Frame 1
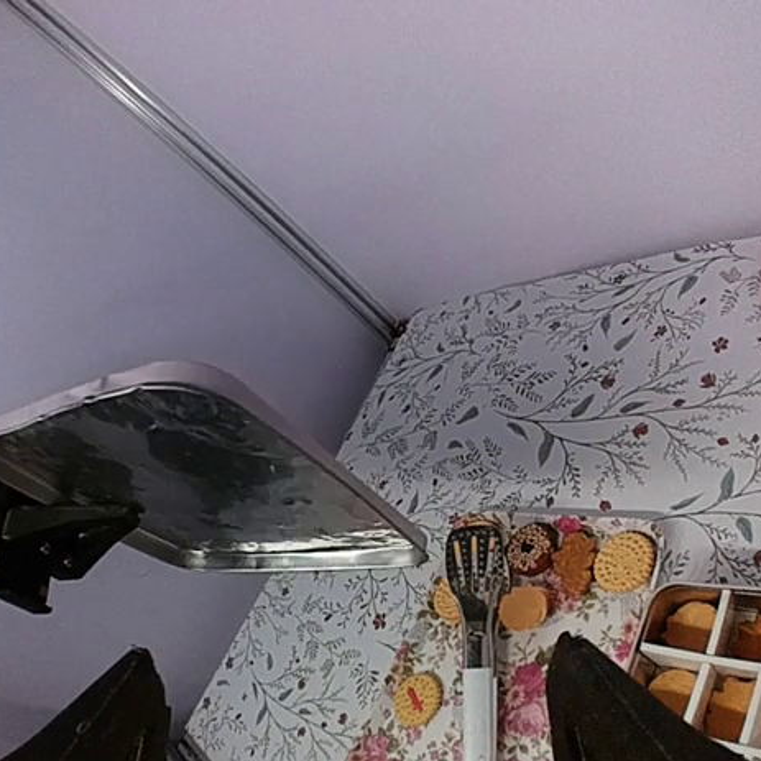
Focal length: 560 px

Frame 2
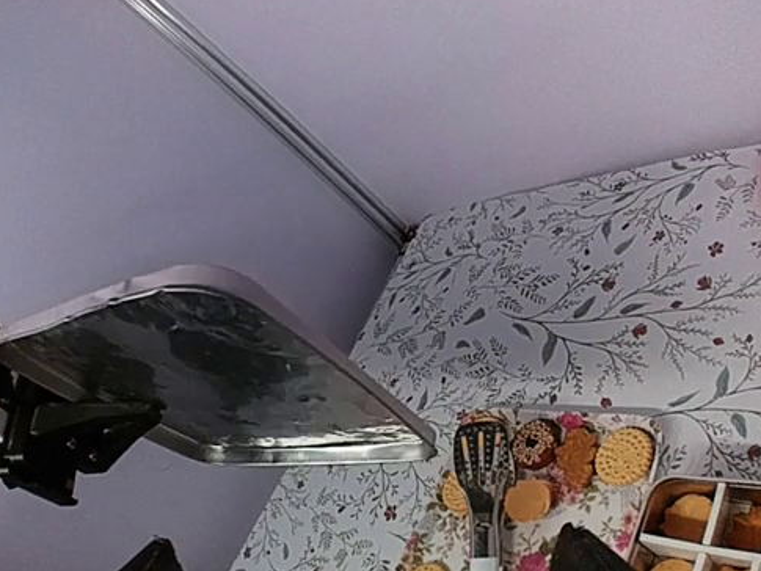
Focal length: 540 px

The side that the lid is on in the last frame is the left.
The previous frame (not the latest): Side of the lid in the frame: left.
